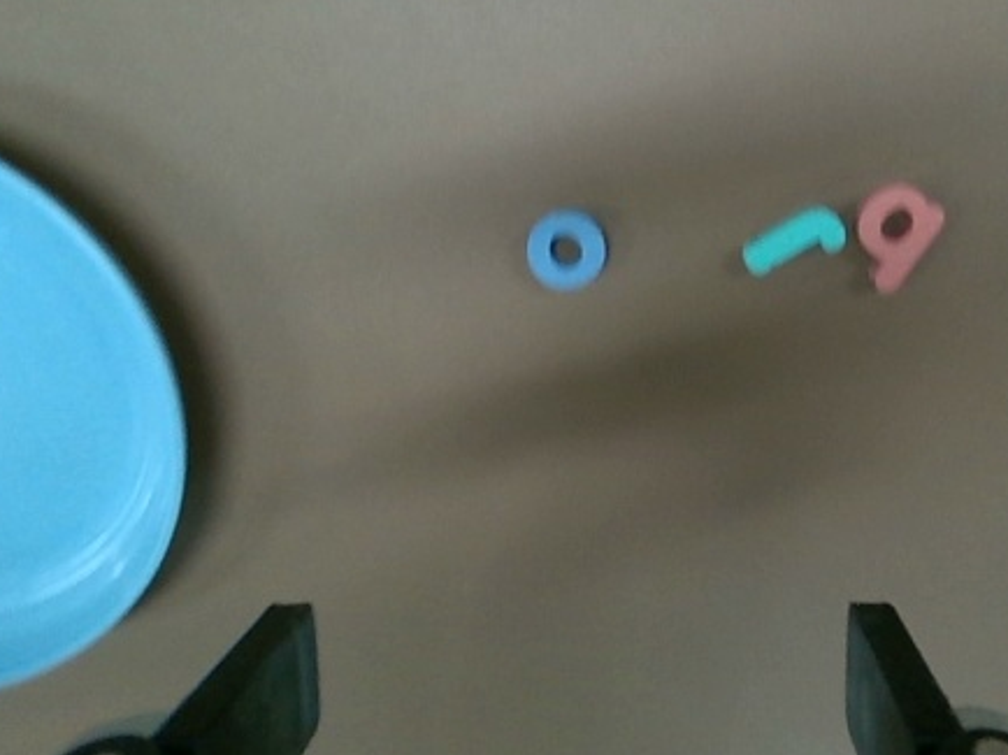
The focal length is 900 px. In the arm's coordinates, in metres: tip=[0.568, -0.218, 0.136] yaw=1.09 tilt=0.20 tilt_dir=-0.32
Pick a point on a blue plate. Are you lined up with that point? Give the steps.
Blue plate: at (38, 423)
Spot straight below the gripper: (595, 344)
Gap right in the picture ≈ -0.186 m
Gap up in the picture ≈ -0.019 m
Picture right, in the arm's axes = (cos(yaw), sin(yaw)) = (cos(1.09), sin(1.09)) = (0.462, 0.887)
Picture up, in the arm's axes = (-sin(yaw), cos(yaw)) = (-0.887, 0.462)
Move = gap right × picture right + gap up × picture up = -0.186 × (0.462, 0.887) + (-0.019) × (-0.887, 0.462) = (-0.069, -0.174) m
Target = tip + move = (0.568, -0.218) + (-0.069, -0.174) = (0.499, -0.392) m
Distance to move = √((-0.069)² + (-0.174)²) = 0.187 m
Lined up (within 0.02 m)? 0.187 ≥ 0.02, so no
